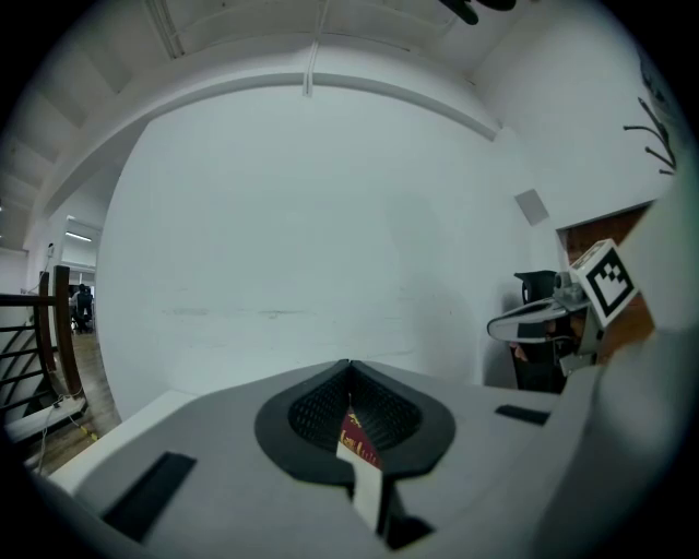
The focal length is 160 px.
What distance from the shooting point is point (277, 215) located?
18.15 inches

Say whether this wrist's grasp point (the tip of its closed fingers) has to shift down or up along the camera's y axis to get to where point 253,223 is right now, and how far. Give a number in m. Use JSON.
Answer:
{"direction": "up", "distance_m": 0.223}

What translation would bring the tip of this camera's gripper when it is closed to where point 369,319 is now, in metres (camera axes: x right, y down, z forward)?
(0.053, 0.068, 0.374)

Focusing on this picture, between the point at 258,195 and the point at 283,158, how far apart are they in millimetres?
167

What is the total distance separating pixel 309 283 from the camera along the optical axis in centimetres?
46.2

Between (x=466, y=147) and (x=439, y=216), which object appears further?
(x=466, y=147)

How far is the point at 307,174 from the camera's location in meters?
0.487

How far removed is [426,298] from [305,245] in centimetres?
42.5

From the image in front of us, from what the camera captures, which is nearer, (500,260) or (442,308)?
(442,308)

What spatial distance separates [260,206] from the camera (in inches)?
17.84

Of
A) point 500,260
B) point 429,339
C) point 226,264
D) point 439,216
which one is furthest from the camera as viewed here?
point 500,260

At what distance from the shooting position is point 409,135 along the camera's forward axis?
1.914 feet

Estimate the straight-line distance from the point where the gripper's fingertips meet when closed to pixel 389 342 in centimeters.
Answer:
42.1

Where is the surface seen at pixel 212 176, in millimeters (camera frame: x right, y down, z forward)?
(-486, -366, 428)

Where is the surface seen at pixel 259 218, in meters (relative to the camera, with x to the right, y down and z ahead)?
(-0.274, -0.184, 0.450)

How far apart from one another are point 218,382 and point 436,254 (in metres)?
0.842

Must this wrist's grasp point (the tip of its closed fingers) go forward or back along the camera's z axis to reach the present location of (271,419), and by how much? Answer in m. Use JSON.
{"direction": "back", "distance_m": 0.068}

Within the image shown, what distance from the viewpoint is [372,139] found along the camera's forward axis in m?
0.546

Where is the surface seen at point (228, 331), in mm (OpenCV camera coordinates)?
(-353, 154, 409)

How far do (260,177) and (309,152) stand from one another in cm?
19.5

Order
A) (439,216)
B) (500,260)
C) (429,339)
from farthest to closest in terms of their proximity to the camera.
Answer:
(500,260) → (439,216) → (429,339)

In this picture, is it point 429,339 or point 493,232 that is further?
point 493,232

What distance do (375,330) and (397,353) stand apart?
0.110 m

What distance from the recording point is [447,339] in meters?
0.526

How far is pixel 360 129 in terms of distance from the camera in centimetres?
54.2

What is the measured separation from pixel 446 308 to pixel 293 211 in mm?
607

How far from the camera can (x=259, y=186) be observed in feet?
1.498
